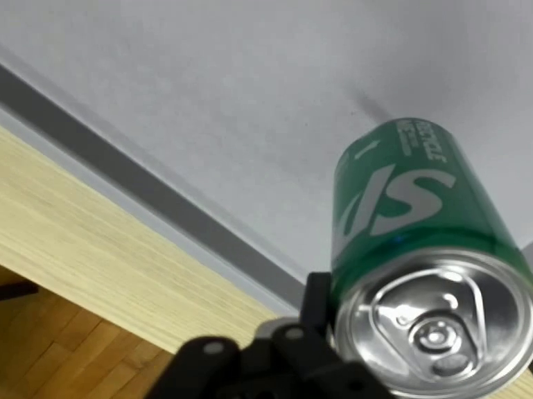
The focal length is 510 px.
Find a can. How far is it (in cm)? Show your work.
Location: (435, 298)
Opposite edges: (335, 317), (501, 221)
Span in the image = √((501 - 335)² + (317 - 221)²) = 192 px
True span ≈ 5.5 cm
Depth = focal length × true span / span in the image = 510 × 5.5 / 192 = 14.6 cm
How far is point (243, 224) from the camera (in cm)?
30.0
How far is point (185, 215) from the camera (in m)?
0.290
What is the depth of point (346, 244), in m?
0.151
